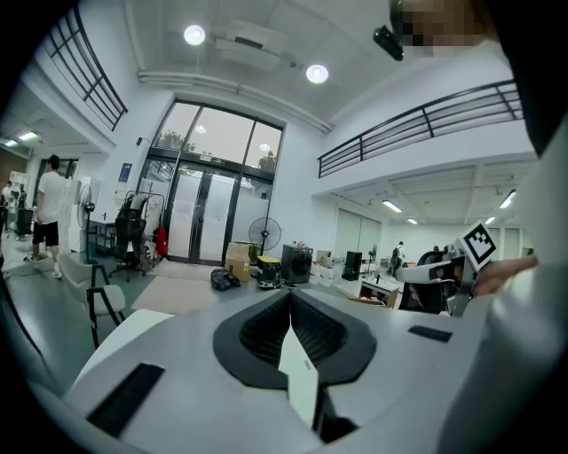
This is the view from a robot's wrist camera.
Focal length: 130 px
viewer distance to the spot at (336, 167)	11.2 feet
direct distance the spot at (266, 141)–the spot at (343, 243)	14.4 feet
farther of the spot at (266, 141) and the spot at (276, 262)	The spot at (266, 141)
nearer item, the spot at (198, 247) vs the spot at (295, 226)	The spot at (198, 247)
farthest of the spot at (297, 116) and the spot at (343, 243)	The spot at (343, 243)
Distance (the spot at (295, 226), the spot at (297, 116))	11.6 feet
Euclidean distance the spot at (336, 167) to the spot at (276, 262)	9.6 feet
